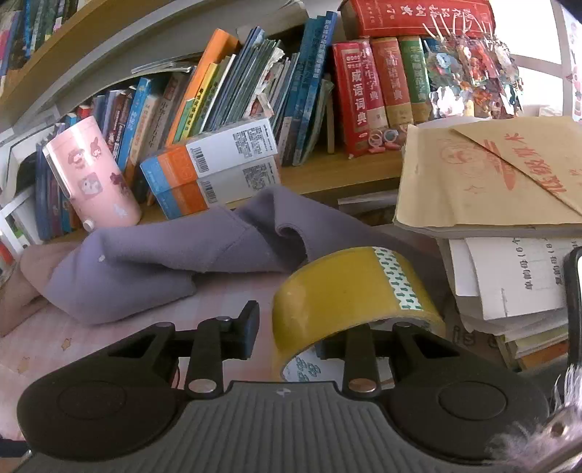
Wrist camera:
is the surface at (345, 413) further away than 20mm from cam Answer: yes
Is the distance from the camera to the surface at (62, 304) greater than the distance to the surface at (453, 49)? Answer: yes
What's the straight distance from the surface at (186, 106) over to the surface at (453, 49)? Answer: Around 297mm.
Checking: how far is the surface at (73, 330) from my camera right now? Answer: 249mm or so.
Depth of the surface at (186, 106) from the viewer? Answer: 272mm from the camera.
